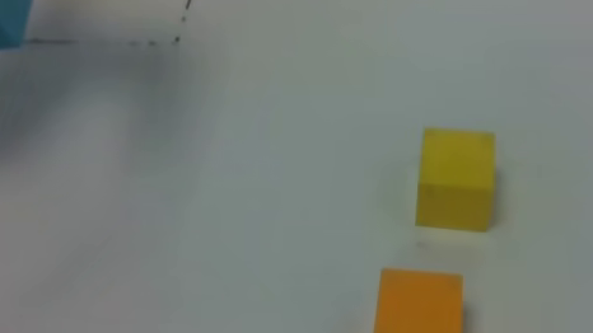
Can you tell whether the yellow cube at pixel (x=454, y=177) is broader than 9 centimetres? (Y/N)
N
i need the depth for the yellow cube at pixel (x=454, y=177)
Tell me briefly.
Close to 41 centimetres.
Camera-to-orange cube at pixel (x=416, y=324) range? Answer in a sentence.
The depth is 36 centimetres.
